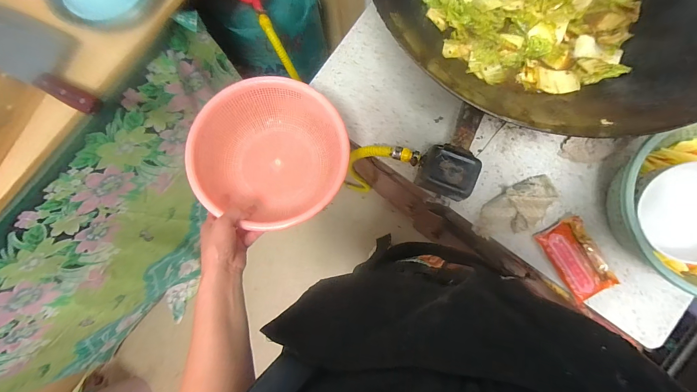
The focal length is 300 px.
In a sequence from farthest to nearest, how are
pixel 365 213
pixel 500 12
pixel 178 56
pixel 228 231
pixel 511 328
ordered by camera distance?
pixel 365 213 > pixel 178 56 > pixel 500 12 > pixel 228 231 > pixel 511 328

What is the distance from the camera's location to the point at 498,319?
0.217m

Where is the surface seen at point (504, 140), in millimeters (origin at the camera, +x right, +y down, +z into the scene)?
(301, -106, 584)

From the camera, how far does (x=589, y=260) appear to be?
1.745ft

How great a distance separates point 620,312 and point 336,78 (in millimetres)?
686

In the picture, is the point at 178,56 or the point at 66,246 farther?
the point at 66,246

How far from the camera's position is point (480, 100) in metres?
0.414

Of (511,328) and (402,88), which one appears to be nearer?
(511,328)

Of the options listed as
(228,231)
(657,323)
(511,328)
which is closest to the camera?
(511,328)

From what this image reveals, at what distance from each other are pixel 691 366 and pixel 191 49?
1.251 metres

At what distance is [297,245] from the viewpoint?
49.89 inches

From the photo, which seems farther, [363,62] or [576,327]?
[363,62]

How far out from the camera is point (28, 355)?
791 millimetres

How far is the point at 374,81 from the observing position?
2.041ft

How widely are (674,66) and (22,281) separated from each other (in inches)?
46.80

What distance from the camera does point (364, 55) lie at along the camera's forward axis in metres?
0.628

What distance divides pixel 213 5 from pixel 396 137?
0.614m

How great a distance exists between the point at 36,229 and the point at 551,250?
101.4 cm

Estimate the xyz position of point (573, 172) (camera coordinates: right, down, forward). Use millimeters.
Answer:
(423, -44, 568)

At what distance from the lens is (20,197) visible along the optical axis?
1.820ft

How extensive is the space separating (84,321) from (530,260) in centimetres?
118.6

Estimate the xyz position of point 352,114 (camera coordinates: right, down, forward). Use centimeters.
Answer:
(0.7, -16.3, 60.4)

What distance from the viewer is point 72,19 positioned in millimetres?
528
